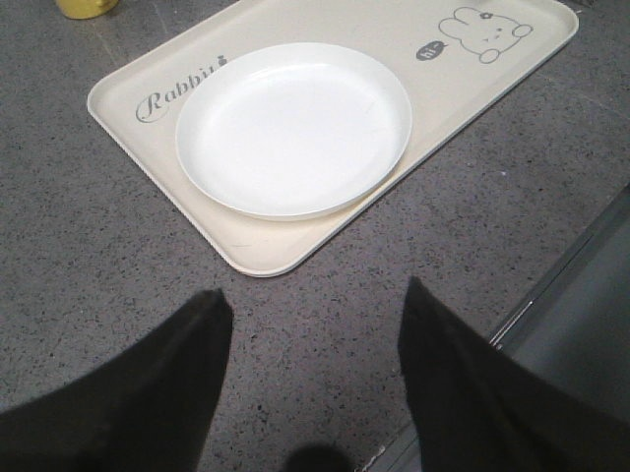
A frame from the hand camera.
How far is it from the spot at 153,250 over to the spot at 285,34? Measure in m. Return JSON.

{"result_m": 0.251}

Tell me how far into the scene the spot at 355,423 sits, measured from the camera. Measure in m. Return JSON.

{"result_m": 0.267}

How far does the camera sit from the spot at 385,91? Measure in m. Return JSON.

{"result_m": 0.396}

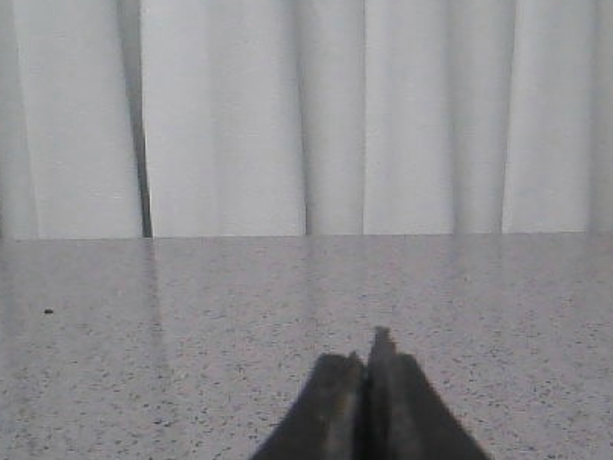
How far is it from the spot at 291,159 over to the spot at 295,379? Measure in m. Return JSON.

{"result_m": 0.344}

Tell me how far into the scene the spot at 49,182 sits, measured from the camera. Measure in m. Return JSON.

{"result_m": 0.749}

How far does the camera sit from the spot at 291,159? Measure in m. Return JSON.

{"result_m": 0.726}

